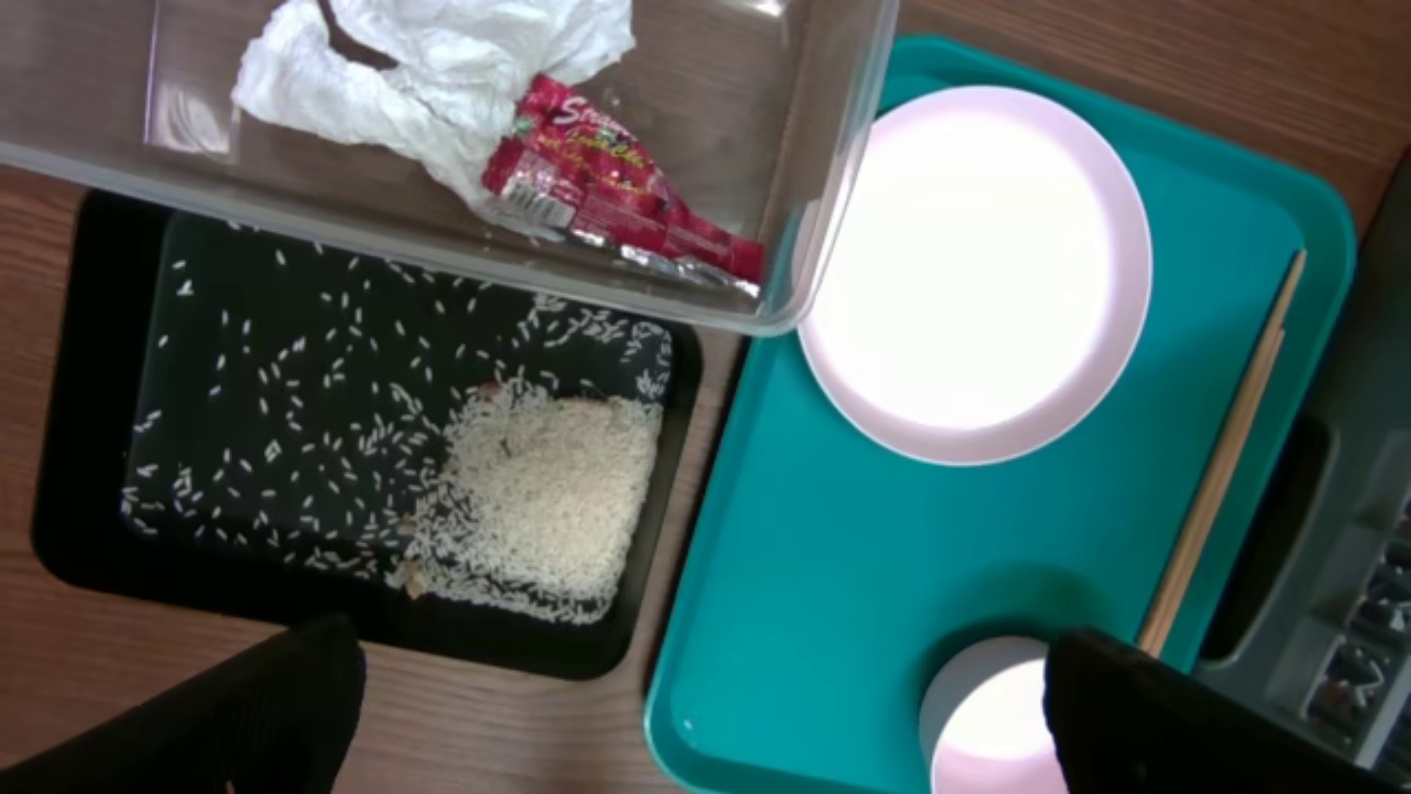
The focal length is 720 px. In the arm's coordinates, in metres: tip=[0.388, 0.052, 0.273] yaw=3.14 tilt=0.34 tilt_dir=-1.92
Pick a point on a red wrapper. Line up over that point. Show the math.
Red wrapper: at (576, 177)
Where the gripper would land: (642, 389)
Error right in the image ≈ -0.030 m
Error up in the image ≈ 0.101 m
Image right, in the arm's axes = (cos(yaw), sin(yaw)) = (cos(3.14), sin(3.14)) = (-1.000, 0.002)
Image up, in the arm's axes = (-sin(yaw), cos(yaw)) = (-0.002, -1.000)
Move = error right × image right + error up × image up = -0.030 × (-1.000, 0.002) + 0.101 × (-0.002, -1.000) = (0.030, -0.101) m
Target = tip + move = (0.388, 0.052) + (0.030, -0.101) = (0.418, -0.049) m
Length of the move = √(0.030² + (-0.101)²) = 0.105 m
Lined up already (within 0.02 m)? 0.105 ≥ 0.02, so no
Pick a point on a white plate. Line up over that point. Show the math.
White plate: at (973, 327)
Where the gripper would land: (642, 389)
Error right in the image ≈ 0.173 m
Error up in the image ≈ 0.032 m
Image right, in the arm's axes = (cos(yaw), sin(yaw)) = (cos(3.14), sin(3.14)) = (-1.000, 0.002)
Image up, in the arm's axes = (-sin(yaw), cos(yaw)) = (-0.002, -1.000)
Move = error right × image right + error up × image up = 0.173 × (-1.000, 0.002) + 0.032 × (-0.002, -1.000) = (-0.173, -0.032) m
Target = tip + move = (0.388, 0.052) + (-0.173, -0.032) = (0.215, 0.020) m
Length of the move = √((-0.173)² + (-0.032)²) = 0.176 m
Lined up already (within 0.02 m)? 0.176 ≥ 0.02, so no
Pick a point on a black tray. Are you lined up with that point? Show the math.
Black tray: at (173, 570)
Where the gripper would land: (642, 389)
Error right in the image ≈ -0.233 m
Error up in the image ≈ -0.088 m
Image right, in the arm's axes = (cos(yaw), sin(yaw)) = (cos(3.14), sin(3.14)) = (-1.000, 0.002)
Image up, in the arm's axes = (-sin(yaw), cos(yaw)) = (-0.002, -1.000)
Move = error right × image right + error up × image up = -0.233 × (-1.000, 0.002) + (-0.088) × (-0.002, -1.000) = (0.233, 0.088) m
Target = tip + move = (0.388, 0.052) + (0.233, 0.088) = (0.621, 0.140) m
Length of the move = √(0.233² + 0.088²) = 0.249 m
Lined up (within 0.02 m)? 0.249 ≥ 0.02, so no
